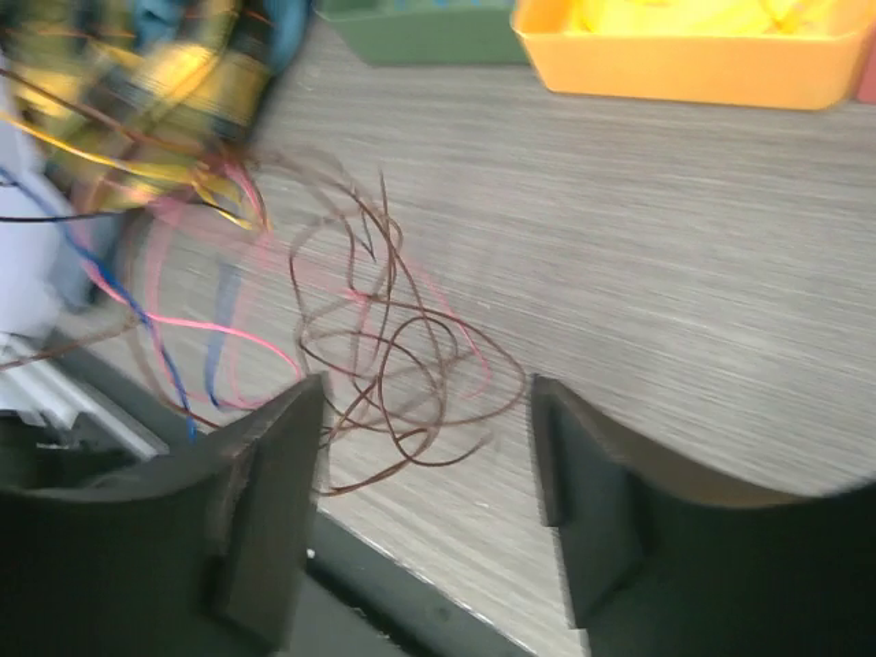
Q: If the two vertical halves of the frame changed places, would the part of the yellow tray seen at x=808, y=69 be found to the right of the centre line?
[a] no [b] yes
A: a
Q: If you kept only the pixel columns with index above width / 2, would the part of the plaid cloth seen at x=189, y=89 still be visible?
[a] no [b] yes
A: a
